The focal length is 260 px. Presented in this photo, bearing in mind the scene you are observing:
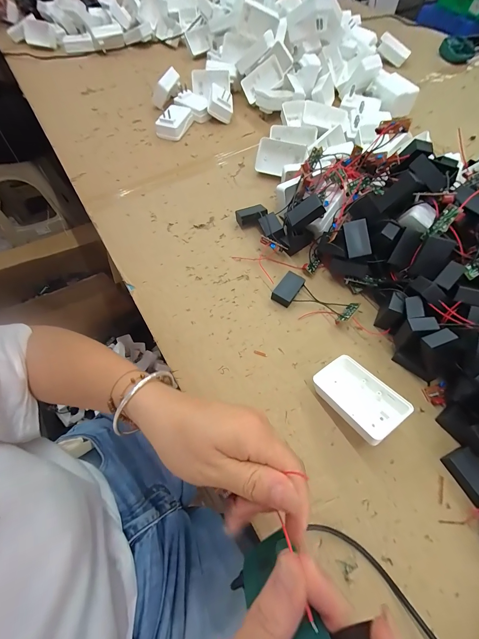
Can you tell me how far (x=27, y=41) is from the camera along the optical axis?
817 millimetres

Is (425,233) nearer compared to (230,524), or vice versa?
(230,524)

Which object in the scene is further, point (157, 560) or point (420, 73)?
point (420, 73)

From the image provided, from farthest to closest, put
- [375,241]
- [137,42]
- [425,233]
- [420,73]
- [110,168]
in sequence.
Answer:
1. [137,42]
2. [420,73]
3. [110,168]
4. [375,241]
5. [425,233]

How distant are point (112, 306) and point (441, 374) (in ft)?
3.485

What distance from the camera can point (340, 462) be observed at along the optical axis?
0.933 ft

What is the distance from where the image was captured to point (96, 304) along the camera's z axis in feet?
3.380

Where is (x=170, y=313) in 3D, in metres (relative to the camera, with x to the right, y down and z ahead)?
(-0.097, -0.008, 0.372)

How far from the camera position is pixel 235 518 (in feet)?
0.572

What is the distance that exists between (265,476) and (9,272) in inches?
57.77

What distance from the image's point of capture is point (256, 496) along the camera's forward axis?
157 millimetres

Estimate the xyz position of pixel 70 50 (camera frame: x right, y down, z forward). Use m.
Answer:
(-0.534, -0.849, 0.835)

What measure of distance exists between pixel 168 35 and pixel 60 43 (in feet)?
1.140

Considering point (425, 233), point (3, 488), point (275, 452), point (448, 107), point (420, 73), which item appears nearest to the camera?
point (275, 452)

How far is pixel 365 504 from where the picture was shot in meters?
0.267

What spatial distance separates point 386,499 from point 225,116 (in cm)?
76.4

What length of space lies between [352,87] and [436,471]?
761 millimetres

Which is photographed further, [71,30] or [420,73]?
[71,30]

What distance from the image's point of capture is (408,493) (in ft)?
0.889

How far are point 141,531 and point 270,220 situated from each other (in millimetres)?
474

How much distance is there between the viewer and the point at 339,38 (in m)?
0.712

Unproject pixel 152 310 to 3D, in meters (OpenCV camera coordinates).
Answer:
(-0.123, -0.012, 0.375)

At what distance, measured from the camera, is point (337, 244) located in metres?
0.367
